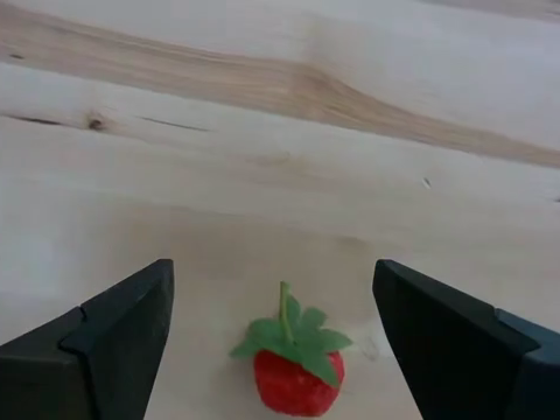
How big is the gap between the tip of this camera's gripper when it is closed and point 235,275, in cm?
4.4

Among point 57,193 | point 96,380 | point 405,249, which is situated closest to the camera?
point 96,380

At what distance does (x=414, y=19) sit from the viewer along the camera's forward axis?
0.525 feet

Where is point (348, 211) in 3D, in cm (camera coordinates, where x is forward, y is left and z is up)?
(15.6, -2.7, -0.1)

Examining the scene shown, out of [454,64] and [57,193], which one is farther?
[454,64]

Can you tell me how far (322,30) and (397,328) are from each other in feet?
0.39

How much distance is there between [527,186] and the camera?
16.7 cm

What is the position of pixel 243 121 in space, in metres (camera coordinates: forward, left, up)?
(0.150, 0.015, 0.035)

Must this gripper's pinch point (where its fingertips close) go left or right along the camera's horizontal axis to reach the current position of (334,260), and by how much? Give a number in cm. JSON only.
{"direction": "right", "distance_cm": 2.1}

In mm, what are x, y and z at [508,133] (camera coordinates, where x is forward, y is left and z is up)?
(166, -95, 32)

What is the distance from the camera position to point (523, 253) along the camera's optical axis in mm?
167

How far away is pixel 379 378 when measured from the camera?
6.22 inches

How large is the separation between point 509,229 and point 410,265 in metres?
0.05

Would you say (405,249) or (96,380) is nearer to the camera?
(96,380)

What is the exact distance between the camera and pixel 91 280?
14.1 cm

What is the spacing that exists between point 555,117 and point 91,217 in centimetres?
19.6

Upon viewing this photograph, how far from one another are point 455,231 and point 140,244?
129mm

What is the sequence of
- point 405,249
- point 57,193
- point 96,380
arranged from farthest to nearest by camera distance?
point 405,249, point 57,193, point 96,380

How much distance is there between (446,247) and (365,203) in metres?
0.04

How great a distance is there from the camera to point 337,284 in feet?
0.51

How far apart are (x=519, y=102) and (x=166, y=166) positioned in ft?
0.49

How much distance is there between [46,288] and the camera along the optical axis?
13.8 centimetres

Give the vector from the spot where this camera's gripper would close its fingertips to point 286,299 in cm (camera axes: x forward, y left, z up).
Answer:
(4.1, -0.2, -1.5)

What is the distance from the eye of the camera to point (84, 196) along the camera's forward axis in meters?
0.14

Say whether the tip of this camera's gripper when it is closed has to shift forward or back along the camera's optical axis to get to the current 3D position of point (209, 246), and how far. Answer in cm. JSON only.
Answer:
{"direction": "forward", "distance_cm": 3.8}

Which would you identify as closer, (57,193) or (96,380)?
(96,380)

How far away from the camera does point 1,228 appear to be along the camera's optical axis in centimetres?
13.6
